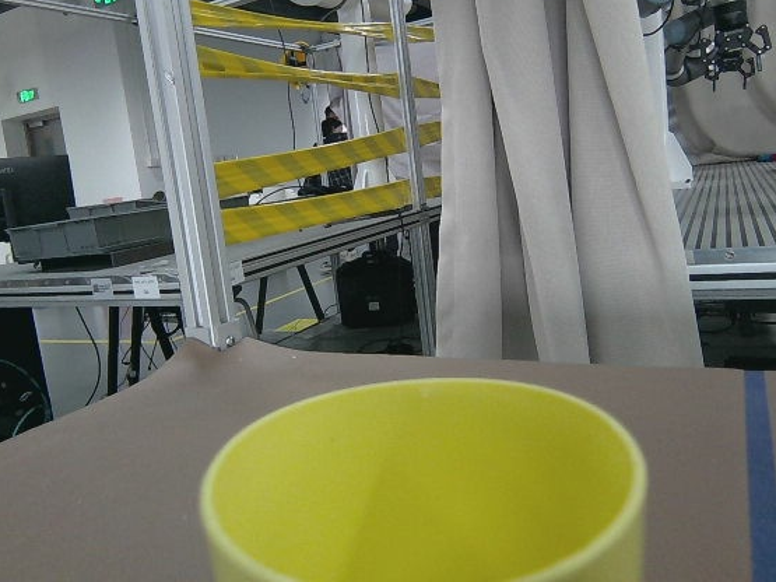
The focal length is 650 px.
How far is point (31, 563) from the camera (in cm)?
25.9
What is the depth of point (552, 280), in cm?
89.6
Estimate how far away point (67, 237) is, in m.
1.693
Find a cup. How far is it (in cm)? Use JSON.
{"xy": [421, 480], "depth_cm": 15.3}
